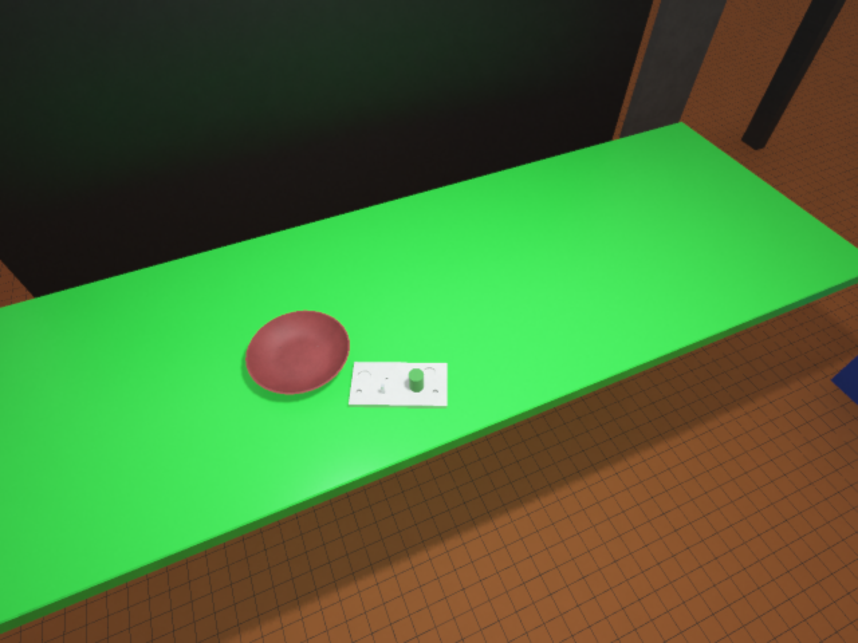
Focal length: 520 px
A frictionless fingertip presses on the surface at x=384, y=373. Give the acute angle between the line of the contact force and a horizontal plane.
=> 90 degrees
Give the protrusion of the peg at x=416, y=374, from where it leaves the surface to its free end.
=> 3.0 cm
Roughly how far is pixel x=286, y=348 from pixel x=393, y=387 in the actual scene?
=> 18.2 cm
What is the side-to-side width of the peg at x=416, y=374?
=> 2.2 cm
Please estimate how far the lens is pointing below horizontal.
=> 51 degrees
